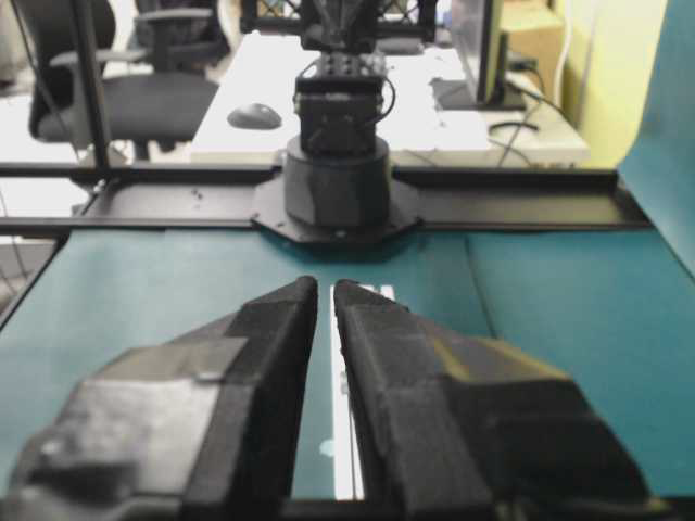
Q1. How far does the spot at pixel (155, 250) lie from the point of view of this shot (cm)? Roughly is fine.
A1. 77 cm

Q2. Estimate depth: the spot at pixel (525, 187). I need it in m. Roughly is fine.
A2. 0.92 m

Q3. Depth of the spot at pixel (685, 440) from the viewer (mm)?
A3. 520 mm

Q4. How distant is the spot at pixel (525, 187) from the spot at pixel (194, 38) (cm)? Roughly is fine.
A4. 186 cm

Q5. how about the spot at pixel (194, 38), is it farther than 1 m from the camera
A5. yes

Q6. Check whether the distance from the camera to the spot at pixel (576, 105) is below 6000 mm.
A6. yes

